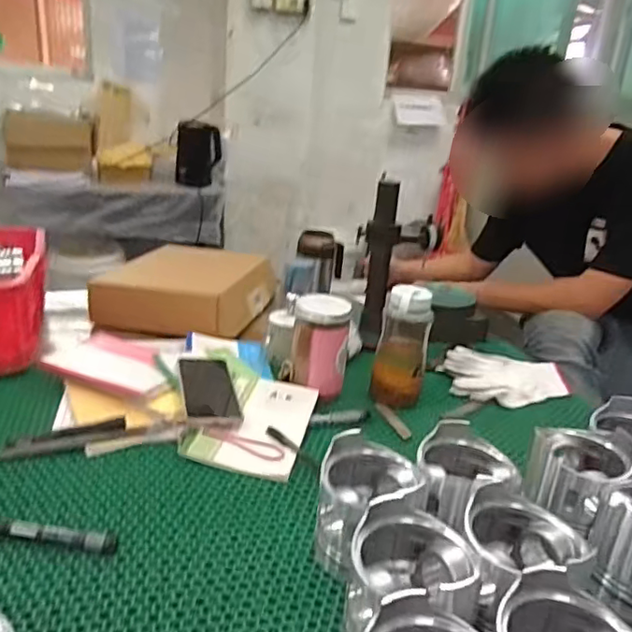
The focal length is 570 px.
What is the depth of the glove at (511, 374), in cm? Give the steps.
Endpoints: (437, 368), (570, 393)
True span ~ 22.7 cm
Span in the image = sqrt((570 - 437)**2 + (393 - 368)**2) = 135 px
Distance = focal length * true span / span in the image = 570 * 22.7 / 135 = 95.8 cm
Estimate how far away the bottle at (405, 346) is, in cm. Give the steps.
Endpoints: (414, 284), (391, 407)
True span ~ 18.6 cm
Span in the image = sqrt((414 - 391)**2 + (407 - 284)**2) = 125 px
Distance = focal length * true span / span in the image = 570 * 18.6 / 125 = 84.8 cm
